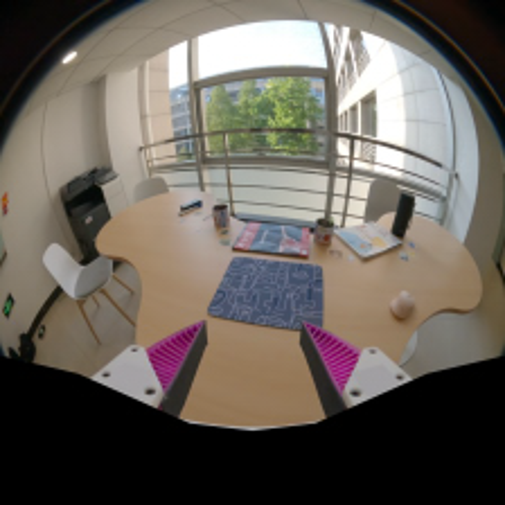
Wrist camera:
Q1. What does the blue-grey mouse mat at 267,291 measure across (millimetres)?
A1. about 298 millimetres

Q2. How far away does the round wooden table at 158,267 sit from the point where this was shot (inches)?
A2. about 26.4 inches

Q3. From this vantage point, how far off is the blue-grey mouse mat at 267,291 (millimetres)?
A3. about 550 millimetres

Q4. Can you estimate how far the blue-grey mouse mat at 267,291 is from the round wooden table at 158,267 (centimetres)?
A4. about 40.9 centimetres

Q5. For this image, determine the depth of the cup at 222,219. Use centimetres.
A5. about 85.0 centimetres

